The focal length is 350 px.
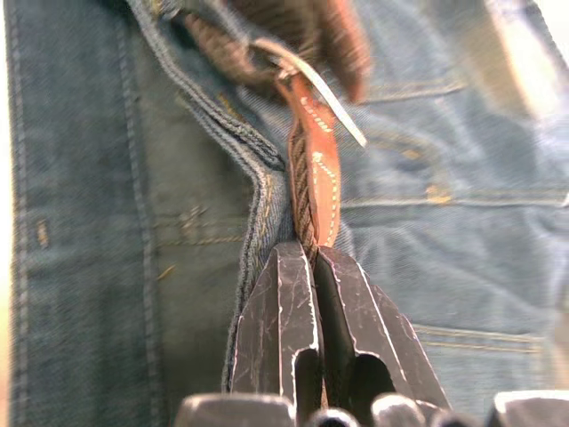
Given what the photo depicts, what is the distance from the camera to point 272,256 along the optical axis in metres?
0.08

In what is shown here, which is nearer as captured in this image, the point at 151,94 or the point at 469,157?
the point at 151,94

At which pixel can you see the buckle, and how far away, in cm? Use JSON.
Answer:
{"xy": [323, 86], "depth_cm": 11.8}

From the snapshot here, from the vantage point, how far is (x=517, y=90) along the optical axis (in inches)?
10.60

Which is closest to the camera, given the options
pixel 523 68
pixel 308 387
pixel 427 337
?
pixel 308 387

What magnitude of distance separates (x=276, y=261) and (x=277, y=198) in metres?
0.03

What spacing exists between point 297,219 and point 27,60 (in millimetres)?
114

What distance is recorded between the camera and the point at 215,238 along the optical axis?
13.7cm

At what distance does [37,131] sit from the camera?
0.12 meters

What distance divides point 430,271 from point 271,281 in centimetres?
14.2

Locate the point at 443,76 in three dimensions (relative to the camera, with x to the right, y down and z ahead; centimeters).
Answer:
(11.2, -9.7, 24.4)

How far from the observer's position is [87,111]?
0.13 metres

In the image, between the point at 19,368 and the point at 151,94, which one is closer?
the point at 19,368

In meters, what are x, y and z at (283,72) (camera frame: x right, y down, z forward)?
(-0.001, -0.047, 0.117)

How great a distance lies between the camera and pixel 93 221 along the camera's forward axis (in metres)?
0.12

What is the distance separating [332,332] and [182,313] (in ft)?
0.24

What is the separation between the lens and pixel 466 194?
215 mm

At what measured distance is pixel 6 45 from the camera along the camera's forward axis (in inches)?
4.83
